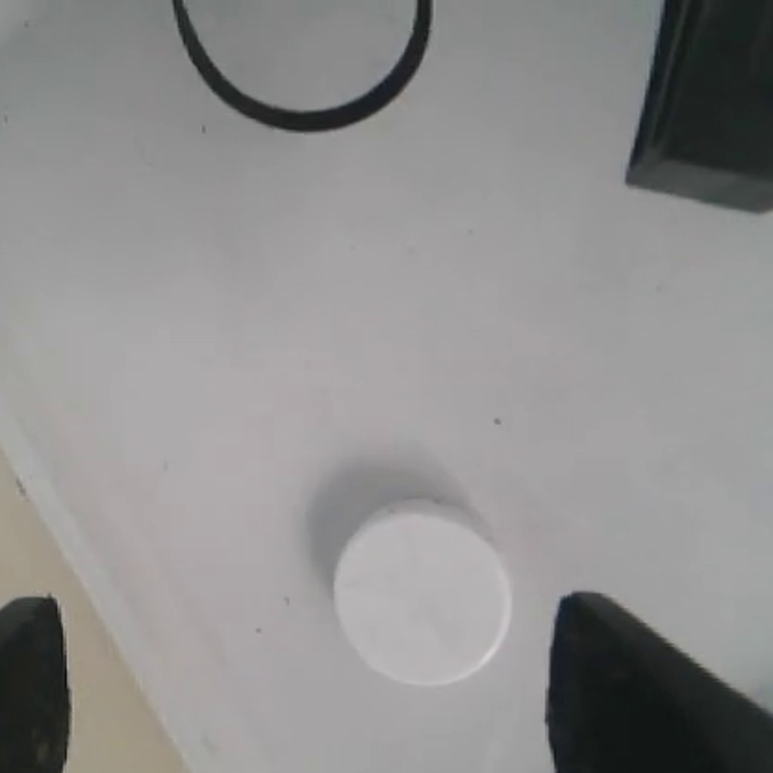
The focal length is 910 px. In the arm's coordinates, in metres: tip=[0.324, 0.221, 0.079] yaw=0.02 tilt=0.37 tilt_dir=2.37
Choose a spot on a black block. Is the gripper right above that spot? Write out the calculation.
Black block: at (731, 112)
Where the gripper would land: (412, 514)
Gap right in the picture ~ 0.047 m
Gap up in the picture ~ 0.071 m
Picture right, in the arm's axes = (cos(yaw), sin(yaw)) = (cos(0.02), sin(0.02)) = (1.000, 0.020)
Picture up, in the arm's axes = (-sin(yaw), cos(yaw)) = (-0.020, 1.000)
Move = gap right * picture right + gap up * picture up = 0.047 * (1.000, 0.020) + 0.071 * (-0.020, 1.000) = (0.046, 0.072) m
New position = tip + move = (0.324, 0.221) + (0.046, 0.072) = (0.370, 0.293) m
Length of the move = sqrt(0.046**2 + 0.072**2) = 0.085 m
Lined up (within 0.02 m)? 0.085 >= 0.02, so no
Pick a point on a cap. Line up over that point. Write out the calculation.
Cap: at (425, 592)
Where the gripper would land: (412, 514)
Gap right in the picture ~ 0.004 m
Gap up in the picture ~ -0.018 m
Picture right, in the arm's axes = (cos(yaw), sin(yaw)) = (cos(0.02), sin(0.02)) = (1.000, 0.020)
Picture up, in the arm's axes = (-sin(yaw), cos(yaw)) = (-0.020, 1.000)
Move = gap right * picture right + gap up * picture up = 0.004 * (1.000, 0.020) + (-0.018) * (-0.020, 1.000) = (0.004, -0.018) m
New position = tip + move = (0.324, 0.221) + (0.004, -0.018) = (0.328, 0.203) m
Length of the move = sqrt(0.004**2 + (-0.018)**2) = 0.018 m
Already lined up (within 0.02 m)? 0.018 < 0.02, so yes
